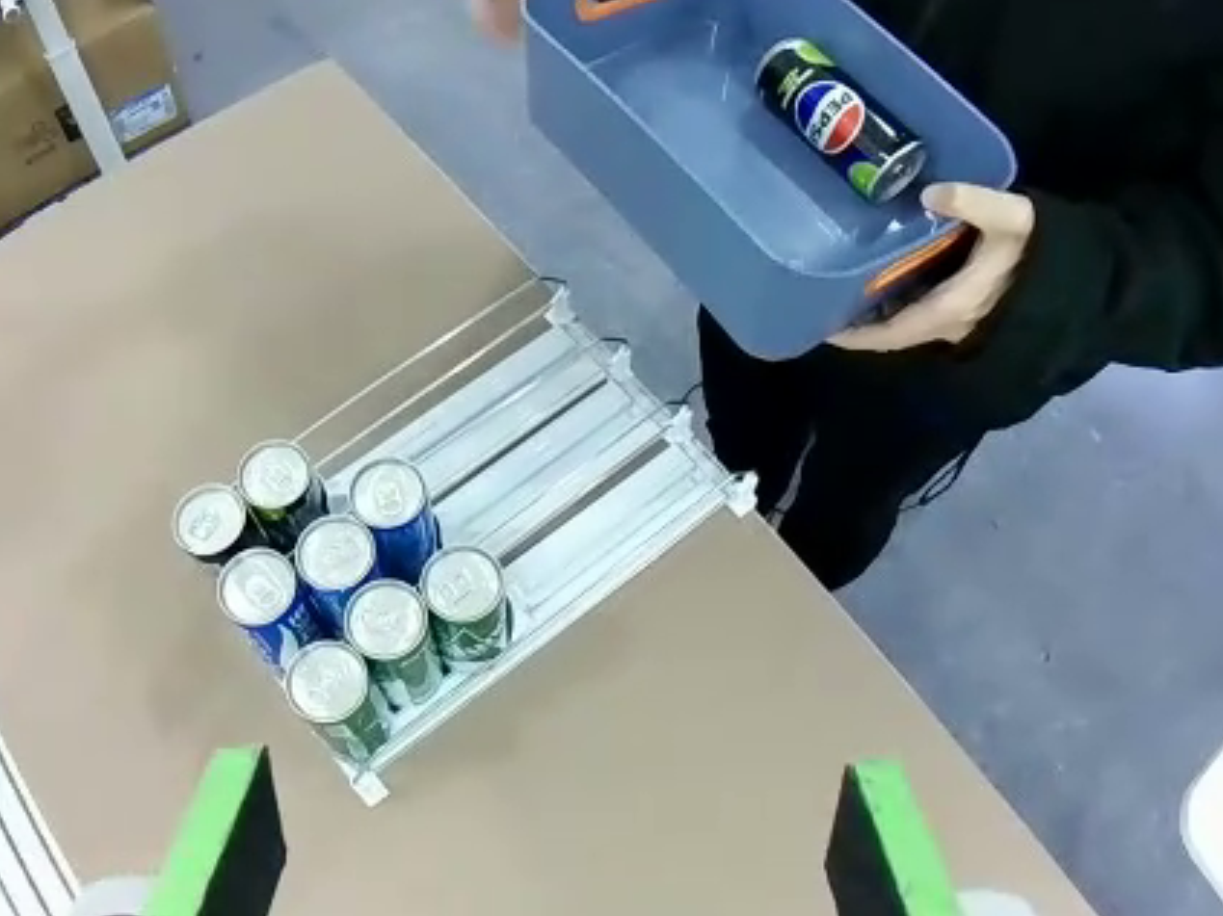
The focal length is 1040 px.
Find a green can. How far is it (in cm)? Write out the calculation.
Location: (388, 631)
Opposite edges: (362, 655), (428, 633)
Size in pixels = sqrt((428 - 362)^2 + (655 - 633)^2) = 70 px
Physical size ≈ 4.3 cm
Distance from the camera = focal length * physical size / size in pixels = 1040 * 4.3 / 70 = 63.9 cm
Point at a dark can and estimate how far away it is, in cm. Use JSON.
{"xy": [808, 91], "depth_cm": 60.7}
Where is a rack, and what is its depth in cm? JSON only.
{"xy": [550, 458], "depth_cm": 83.1}
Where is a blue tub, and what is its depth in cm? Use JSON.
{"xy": [646, 53], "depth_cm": 67.1}
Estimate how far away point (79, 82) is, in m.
1.758
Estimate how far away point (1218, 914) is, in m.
1.475
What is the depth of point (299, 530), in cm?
72.1
